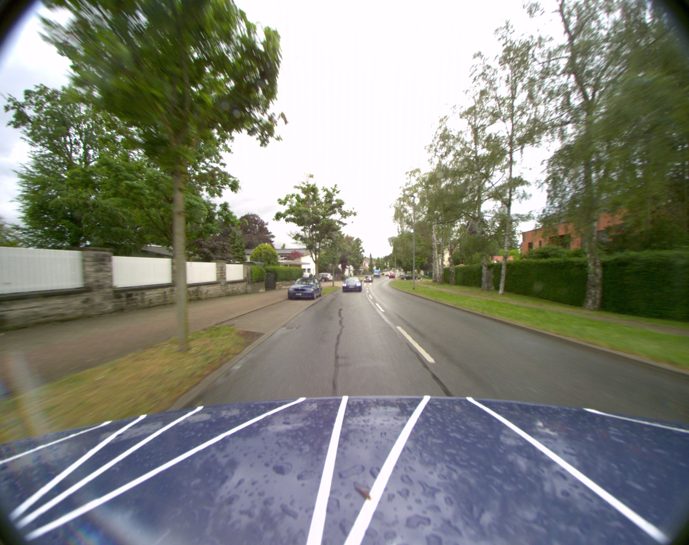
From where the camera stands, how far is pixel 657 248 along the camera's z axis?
12.0 metres

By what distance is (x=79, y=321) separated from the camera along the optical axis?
6.77 meters

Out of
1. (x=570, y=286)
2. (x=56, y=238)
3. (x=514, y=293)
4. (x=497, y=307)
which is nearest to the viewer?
(x=497, y=307)

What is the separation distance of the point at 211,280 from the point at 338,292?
1165cm

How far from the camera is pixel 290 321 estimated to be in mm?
8708

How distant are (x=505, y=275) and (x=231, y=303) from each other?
1852 cm

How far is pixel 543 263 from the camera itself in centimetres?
1604

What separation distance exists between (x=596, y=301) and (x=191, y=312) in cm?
1774

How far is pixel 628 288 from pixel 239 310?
58.3 feet

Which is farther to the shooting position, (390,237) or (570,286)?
(390,237)

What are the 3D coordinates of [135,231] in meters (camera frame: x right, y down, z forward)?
(-21.67, -4.48, 24.93)

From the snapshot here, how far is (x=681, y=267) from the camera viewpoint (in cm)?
932

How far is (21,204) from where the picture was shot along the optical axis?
21.7m

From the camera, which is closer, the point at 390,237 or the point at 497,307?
the point at 497,307

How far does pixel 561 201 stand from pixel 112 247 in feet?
128

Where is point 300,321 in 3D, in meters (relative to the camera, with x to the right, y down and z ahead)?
(-1.69, 1.70, 8.98)

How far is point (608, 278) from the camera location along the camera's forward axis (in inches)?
480

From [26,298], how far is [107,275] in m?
1.71

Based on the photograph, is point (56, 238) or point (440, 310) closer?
point (440, 310)

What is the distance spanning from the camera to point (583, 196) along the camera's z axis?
9.71 meters

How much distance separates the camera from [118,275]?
322 inches

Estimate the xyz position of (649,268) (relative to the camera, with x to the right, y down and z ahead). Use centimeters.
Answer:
(1320, -29, 1052)

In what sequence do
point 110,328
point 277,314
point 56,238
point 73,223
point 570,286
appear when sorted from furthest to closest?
point 73,223 → point 56,238 → point 570,286 → point 277,314 → point 110,328
